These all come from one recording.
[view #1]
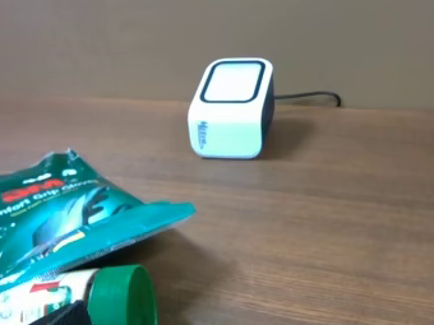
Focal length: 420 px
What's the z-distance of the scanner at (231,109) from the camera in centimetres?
48.0

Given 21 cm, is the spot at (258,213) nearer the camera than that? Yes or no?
No.

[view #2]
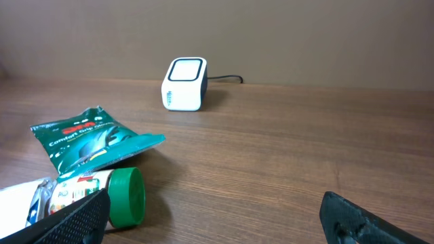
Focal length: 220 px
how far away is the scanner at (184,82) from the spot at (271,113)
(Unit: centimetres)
19.4

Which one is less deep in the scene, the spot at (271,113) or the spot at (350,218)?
spot at (350,218)

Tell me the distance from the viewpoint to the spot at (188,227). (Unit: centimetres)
25.5

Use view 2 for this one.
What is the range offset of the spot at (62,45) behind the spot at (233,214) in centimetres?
43.3

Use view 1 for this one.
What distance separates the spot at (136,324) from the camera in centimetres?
25.8

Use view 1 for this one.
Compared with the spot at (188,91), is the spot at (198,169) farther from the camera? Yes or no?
No.

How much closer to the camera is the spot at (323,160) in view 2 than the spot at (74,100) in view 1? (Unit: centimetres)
44.4

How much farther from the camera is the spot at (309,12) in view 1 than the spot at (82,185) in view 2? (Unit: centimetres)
30.2

